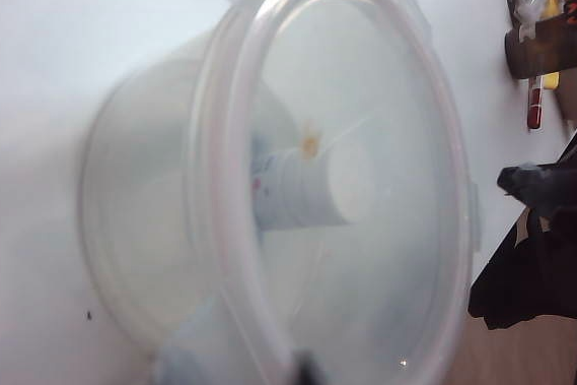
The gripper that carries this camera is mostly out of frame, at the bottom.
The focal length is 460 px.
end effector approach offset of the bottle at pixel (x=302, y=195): 8 cm.
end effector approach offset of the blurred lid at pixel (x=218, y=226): 2 cm.
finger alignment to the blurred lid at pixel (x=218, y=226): Left 1 cm, up 2 cm.
